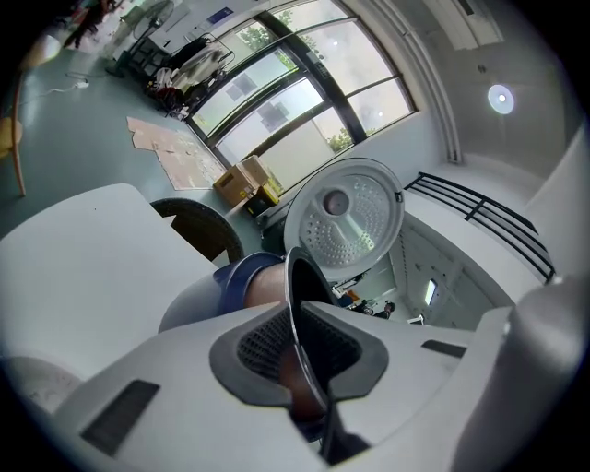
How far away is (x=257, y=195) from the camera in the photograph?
8.963 ft

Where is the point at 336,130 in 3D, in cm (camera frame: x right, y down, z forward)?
(96.5, -244.0, 281.9)

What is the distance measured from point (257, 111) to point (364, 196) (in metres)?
3.55

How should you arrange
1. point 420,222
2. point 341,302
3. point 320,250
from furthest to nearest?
point 341,302 > point 420,222 > point 320,250

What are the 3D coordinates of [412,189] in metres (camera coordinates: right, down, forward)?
(3.123, -1.173, 3.012)

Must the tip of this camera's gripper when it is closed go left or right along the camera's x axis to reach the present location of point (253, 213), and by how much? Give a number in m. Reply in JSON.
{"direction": "left", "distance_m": 0.898}

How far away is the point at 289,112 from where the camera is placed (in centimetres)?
253.9

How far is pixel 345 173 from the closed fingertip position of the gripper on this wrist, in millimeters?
218

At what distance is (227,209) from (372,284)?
6016 mm

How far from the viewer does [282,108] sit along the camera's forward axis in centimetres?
248.3

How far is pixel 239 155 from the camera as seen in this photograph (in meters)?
2.90

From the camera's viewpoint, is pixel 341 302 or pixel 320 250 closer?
pixel 320 250

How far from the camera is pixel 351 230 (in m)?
0.30

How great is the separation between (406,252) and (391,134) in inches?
150.51

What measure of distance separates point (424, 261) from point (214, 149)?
6217 mm

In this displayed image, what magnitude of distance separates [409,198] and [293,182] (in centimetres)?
274.7

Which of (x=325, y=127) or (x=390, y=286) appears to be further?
(x=390, y=286)

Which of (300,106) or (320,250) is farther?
(300,106)

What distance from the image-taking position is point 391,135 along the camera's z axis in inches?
103.70

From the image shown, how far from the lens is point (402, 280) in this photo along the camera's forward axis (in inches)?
212.98

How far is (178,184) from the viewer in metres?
1.40

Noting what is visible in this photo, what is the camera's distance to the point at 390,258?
4.68m

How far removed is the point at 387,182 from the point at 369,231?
120 mm

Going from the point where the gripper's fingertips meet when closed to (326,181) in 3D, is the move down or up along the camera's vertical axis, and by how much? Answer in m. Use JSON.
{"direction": "up", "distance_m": 0.146}

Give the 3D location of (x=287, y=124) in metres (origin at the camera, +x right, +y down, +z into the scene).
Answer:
(-0.178, -2.423, 2.673)

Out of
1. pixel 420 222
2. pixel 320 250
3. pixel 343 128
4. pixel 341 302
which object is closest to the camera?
pixel 320 250

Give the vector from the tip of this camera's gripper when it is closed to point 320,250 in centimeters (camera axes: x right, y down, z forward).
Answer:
(4.8, -1.6, 19.9)
